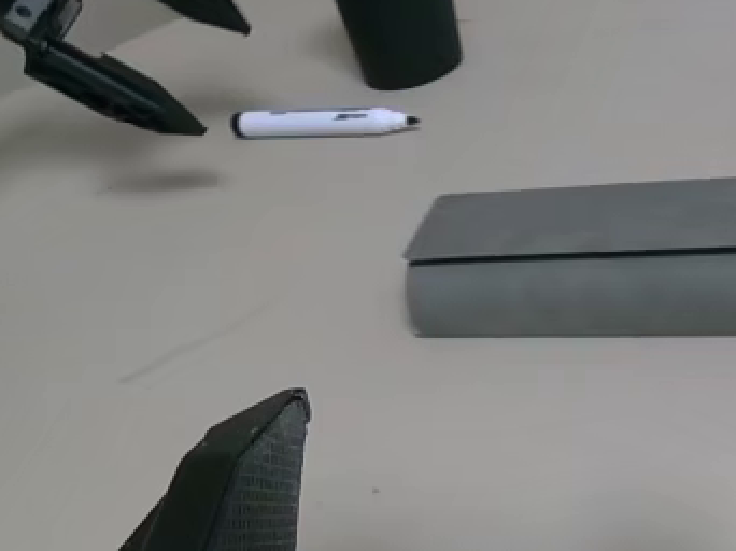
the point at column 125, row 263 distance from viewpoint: 0.404 metres
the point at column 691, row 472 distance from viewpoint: 0.216 metres
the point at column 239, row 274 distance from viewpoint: 0.370 metres
